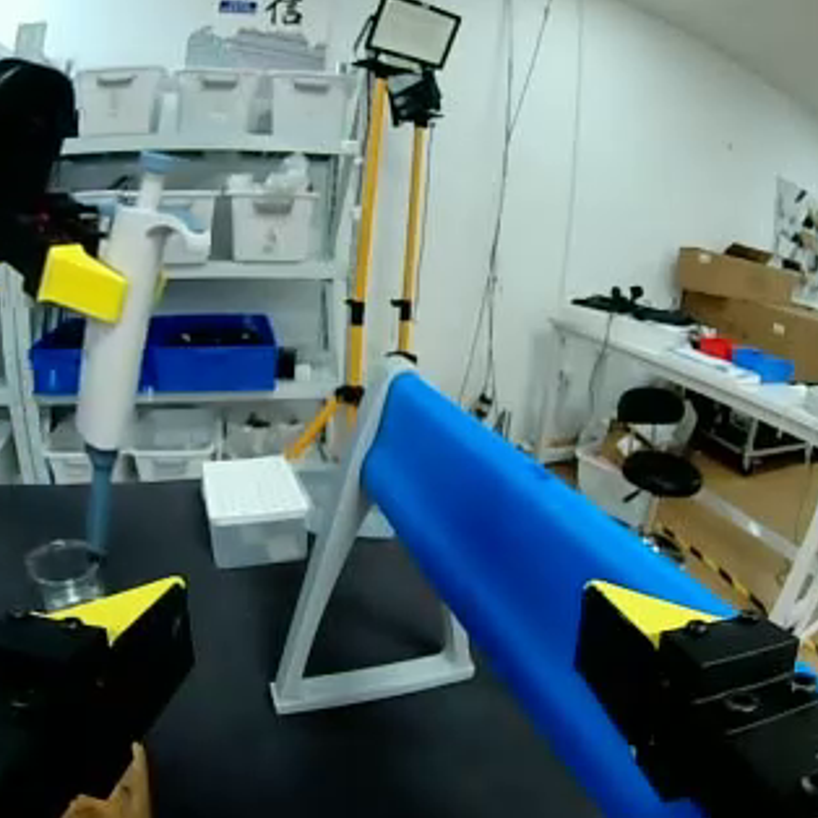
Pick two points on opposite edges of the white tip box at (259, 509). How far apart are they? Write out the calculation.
Actual size ≈ 10.7 cm
Endpoints: (207, 517), (310, 503)
Size in pixels = √((310 - 207)² + (517 - 503)²) = 104 px
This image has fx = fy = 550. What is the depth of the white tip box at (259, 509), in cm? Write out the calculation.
Depth = focal length × actual size / size in pixels = 550 × 10.7 / 104 = 56.6 cm
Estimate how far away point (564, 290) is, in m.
2.768
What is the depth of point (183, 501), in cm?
65.8
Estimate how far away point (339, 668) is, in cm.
41.8
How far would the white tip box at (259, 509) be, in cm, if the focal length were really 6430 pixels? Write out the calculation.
Depth = focal length × actual size / size in pixels = 6430 × 10.7 / 104 = 661.5 cm
